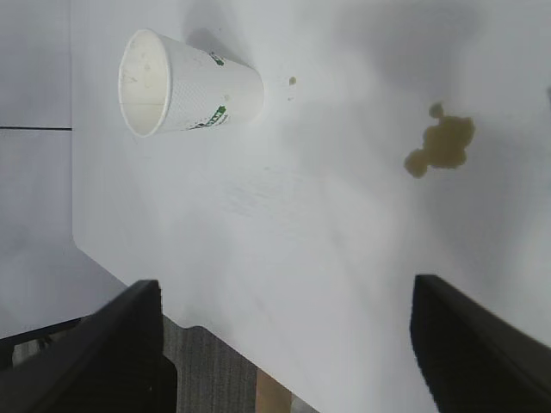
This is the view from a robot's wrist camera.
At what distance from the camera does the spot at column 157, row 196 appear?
Looks like 22.5 in.

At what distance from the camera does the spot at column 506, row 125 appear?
Looks like 11.1 in.

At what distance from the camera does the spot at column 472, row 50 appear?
Looks like 11.6 in.

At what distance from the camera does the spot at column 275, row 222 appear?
Looks like 16.7 in.

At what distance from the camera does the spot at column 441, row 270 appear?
Looks like 12.4 in.

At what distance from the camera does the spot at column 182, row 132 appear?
Looks like 20.7 in.

